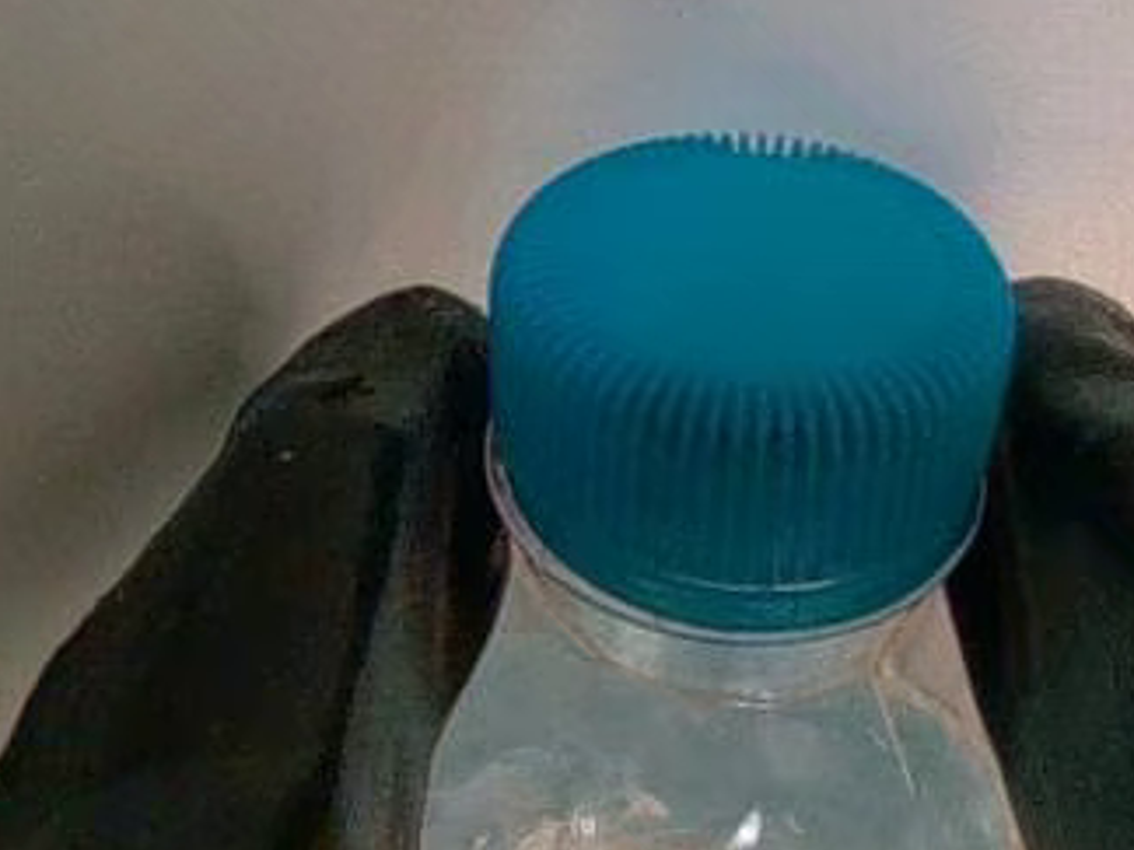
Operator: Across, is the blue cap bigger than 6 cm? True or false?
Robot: false
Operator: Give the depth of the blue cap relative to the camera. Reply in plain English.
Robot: 7.5 cm, roughly.
